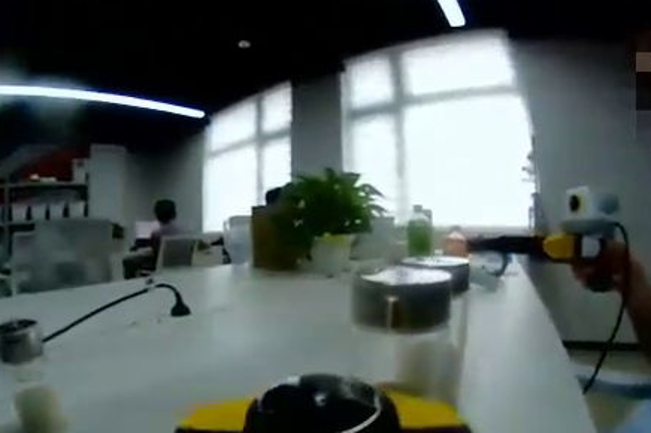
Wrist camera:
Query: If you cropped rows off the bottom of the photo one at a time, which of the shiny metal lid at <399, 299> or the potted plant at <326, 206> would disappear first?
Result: the shiny metal lid
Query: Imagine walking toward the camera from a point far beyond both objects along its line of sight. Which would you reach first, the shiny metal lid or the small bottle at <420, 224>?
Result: the small bottle
